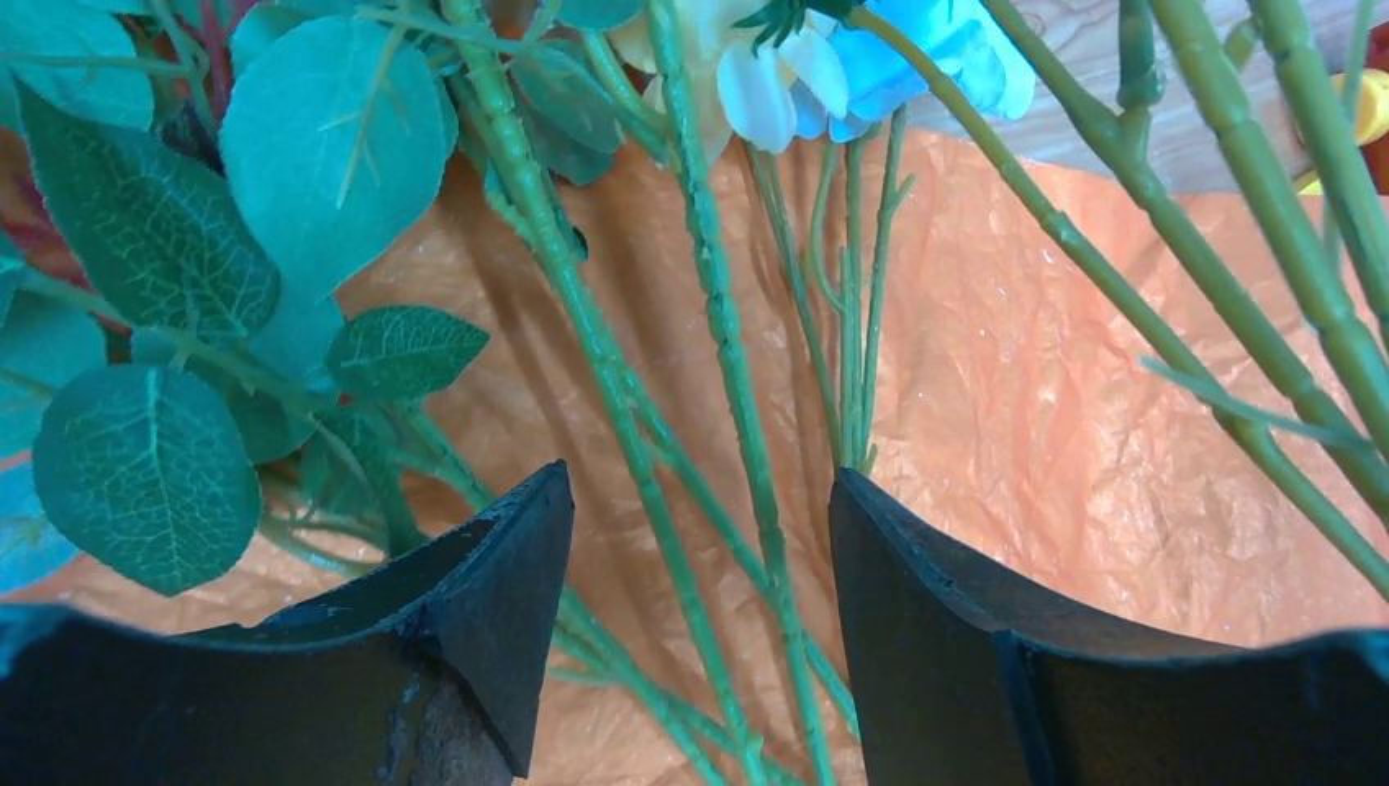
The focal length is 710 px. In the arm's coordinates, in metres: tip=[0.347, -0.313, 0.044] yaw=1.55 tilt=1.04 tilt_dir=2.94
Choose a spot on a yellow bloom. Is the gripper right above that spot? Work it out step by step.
Yellow bloom: pixel (739, 81)
Spot straight below the gripper: (667, 481)
Offset right in the picture ≈ -0.002 m
Offset up in the picture ≈ 0.075 m
Picture right, in the arm's axes = (cos(yaw), sin(yaw)) = (cos(1.55), sin(1.55)) = (0.021, 1.000)
Picture up, in the arm's axes = (-sin(yaw), cos(yaw)) = (-1.000, 0.021)
Move = offset right × picture right + offset up × picture up = -0.002 × (0.021, 1.000) + 0.075 × (-1.000, 0.021) = (-0.075, 0.000) m
Goal = tip + move = (0.347, -0.313) + (-0.075, 0.000) = (0.272, -0.313) m
Distance to move = √((-0.075)² + 0.000²) = 0.075 m
Lined up (within 0.02 m)? 0.075 ≥ 0.02, so no
